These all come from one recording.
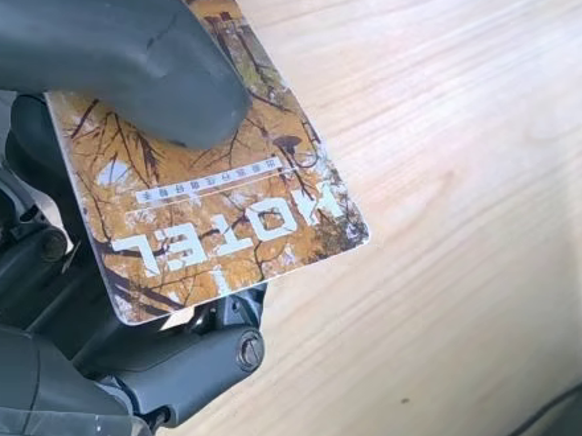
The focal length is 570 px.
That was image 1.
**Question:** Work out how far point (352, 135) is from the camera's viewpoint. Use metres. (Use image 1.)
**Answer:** 0.295 meters.

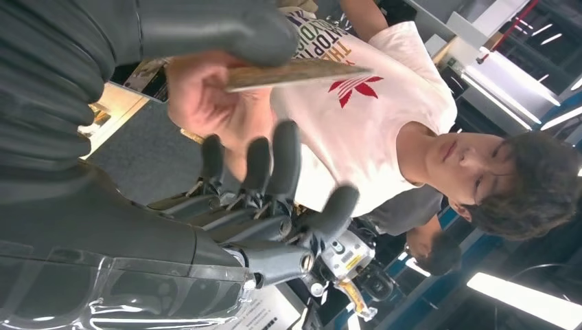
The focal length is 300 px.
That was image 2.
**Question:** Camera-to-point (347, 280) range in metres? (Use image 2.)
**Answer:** 1.858 meters.

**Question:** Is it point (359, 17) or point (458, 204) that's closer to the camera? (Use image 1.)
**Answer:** Point (359, 17).

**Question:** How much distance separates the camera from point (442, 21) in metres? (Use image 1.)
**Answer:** 0.328 meters.

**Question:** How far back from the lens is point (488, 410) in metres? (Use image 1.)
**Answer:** 0.409 meters.

